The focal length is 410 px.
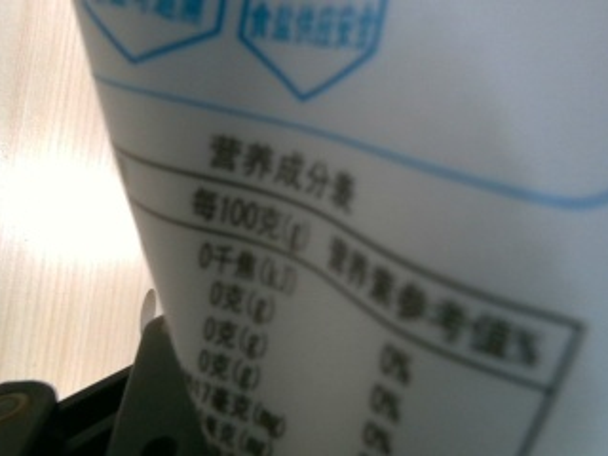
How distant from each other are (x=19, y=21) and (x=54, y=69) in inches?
1.23

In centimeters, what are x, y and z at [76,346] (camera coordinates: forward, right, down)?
(26.1, -14.4, 7.5)

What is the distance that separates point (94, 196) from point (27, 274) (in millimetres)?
80

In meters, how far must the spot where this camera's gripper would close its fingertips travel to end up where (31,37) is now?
0.195

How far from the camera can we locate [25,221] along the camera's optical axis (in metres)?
0.203

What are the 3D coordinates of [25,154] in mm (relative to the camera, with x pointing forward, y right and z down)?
(201, -136, -36)

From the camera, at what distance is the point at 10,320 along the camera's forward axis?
0.195m

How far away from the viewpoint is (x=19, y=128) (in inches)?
7.69

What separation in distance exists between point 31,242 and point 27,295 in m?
0.027

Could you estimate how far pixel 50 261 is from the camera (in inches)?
8.90

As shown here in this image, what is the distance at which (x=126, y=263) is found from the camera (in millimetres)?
335

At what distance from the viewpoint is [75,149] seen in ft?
0.810

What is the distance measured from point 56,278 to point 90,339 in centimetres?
6.5

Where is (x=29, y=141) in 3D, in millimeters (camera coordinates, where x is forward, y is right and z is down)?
(202, -135, -43)

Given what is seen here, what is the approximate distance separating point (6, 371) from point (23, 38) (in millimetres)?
158

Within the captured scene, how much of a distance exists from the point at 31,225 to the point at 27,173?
0.026m

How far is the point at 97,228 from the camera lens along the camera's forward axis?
0.282 metres

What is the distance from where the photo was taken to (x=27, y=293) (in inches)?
8.16

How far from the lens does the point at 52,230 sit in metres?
0.227
